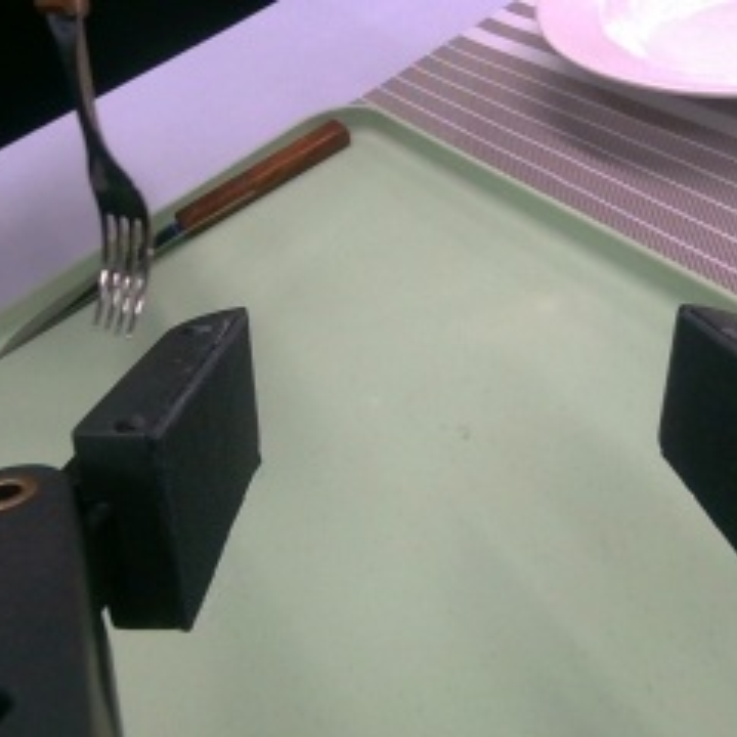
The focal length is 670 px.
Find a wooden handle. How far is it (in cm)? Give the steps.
Position in the image: (327, 139)
Edges: (178, 226), (345, 128)
Apparent size = √((345 - 178)² + (226 - 128)²) = 194 px
Actual size ≈ 9.8 cm
Depth = focal length × actual size / apparent size = 670 × 9.8 / 194 = 33.8 cm
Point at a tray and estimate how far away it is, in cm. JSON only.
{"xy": [483, 581], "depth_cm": 18.5}
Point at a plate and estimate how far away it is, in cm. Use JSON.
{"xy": [692, 47], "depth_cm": 31.8}
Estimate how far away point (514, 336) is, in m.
0.24
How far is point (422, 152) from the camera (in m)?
0.32
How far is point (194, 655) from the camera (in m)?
0.19
